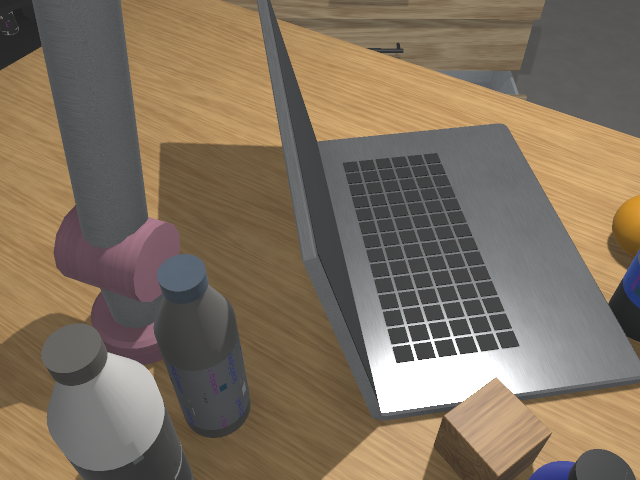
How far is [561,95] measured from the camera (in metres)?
2.03

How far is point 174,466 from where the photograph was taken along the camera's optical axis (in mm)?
415

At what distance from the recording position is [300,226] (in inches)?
14.06

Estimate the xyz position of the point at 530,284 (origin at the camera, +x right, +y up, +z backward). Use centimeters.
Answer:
(20.1, -4.3, -59.1)

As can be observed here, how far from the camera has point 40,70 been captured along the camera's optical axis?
854 mm

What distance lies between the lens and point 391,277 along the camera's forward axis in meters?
0.60

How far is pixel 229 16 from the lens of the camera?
0.95 metres

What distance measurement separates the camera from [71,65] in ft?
1.22

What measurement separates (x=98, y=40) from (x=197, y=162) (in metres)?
0.36

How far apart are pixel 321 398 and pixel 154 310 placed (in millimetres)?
161

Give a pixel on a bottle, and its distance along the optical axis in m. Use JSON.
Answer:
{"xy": [108, 412], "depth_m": 0.338}

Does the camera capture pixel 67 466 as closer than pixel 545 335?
Yes

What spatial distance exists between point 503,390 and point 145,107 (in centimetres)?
56.7

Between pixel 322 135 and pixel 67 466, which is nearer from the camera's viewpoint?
pixel 67 466

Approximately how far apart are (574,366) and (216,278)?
1.110ft

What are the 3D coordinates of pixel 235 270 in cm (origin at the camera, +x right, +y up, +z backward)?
(-8.4, -3.0, -61.8)

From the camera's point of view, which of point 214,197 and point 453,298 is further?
point 214,197

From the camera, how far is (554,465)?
36.0 cm
